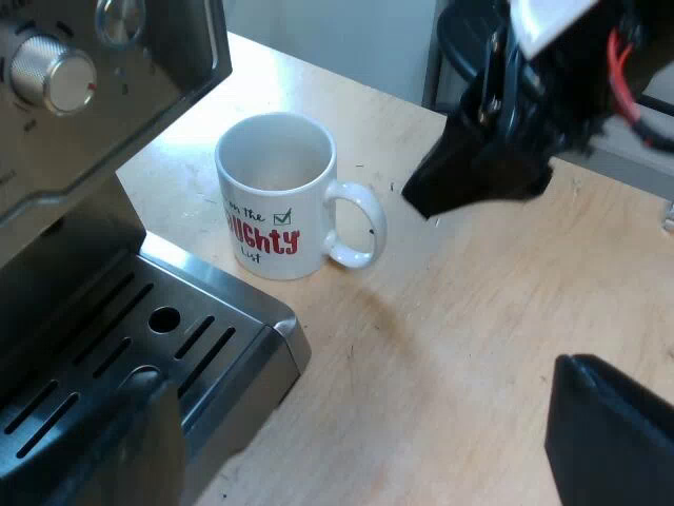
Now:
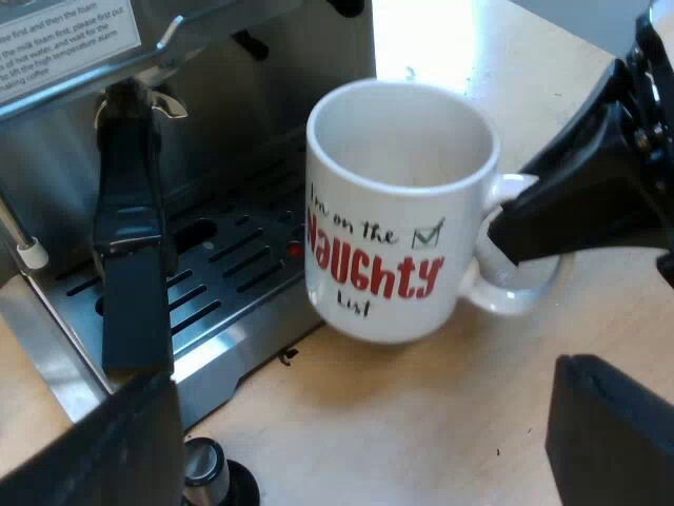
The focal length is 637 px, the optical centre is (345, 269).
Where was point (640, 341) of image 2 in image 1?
[504, 468]
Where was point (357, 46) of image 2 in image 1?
[99, 203]
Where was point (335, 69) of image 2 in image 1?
[76, 238]
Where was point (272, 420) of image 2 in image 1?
out of view
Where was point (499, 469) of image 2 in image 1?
out of view
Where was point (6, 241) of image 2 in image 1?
out of view
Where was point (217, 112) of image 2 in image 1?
out of view
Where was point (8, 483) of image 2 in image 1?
on the gripper
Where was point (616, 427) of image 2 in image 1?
on the gripper
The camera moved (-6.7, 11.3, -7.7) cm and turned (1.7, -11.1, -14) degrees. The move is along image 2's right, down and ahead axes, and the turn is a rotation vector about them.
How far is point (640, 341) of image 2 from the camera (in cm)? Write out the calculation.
In image 1: (504, 468)
Lens distortion: small
Without the rotation = (504, 468) rotated by (-1.7, 11.1, 14) degrees = (584, 553)
Parallax in y = 553 - 341 = 212 px
Pixels from centre = 553 - 269 = 284 px
Depth = (focal length * move down - pixels from centre * move ahead) / parallax = (637 * 11.3 - 284 * (-7.7)) / 212 = (7198.1 - (-2186.8)) / 212 = 9384.9 / 212 = 44.3 cm
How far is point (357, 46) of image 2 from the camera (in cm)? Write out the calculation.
In image 1: (99, 203)
Lens distortion: small
Without the rotation = (99, 203) rotated by (-1.7, 11.1, 14) degrees = (251, 185)
Parallax in y = 185 - 46 = 139 px
Pixels from centre = 185 - 269 = -84 px
Depth = (focal length * move down - pixels from centre * move ahead) / parallax = (637 * 11.3 - (-84) * (-7.7)) / 139 = (7198.1 - 646.8) / 139 = 6551.3 / 139 = 47.1 cm
